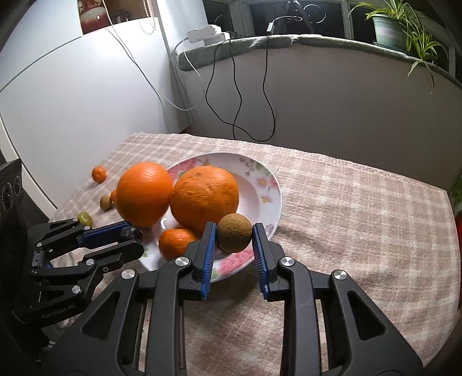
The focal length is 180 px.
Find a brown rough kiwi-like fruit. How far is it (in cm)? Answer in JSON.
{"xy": [234, 237], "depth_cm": 11.3}
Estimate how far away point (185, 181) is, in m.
0.169
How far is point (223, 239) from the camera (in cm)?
11.4
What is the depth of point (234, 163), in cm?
23.7
